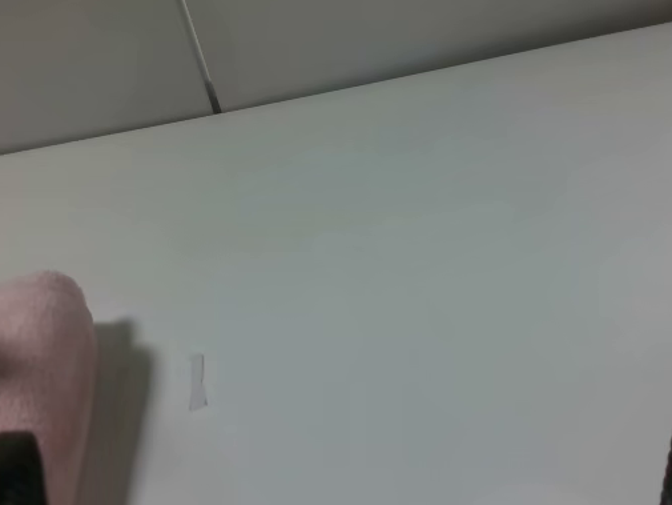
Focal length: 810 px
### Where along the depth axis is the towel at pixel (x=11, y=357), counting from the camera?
approx. 0.44 m

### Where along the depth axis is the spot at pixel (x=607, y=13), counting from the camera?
approx. 0.68 m

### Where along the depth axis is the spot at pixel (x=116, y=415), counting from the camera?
approx. 0.48 m

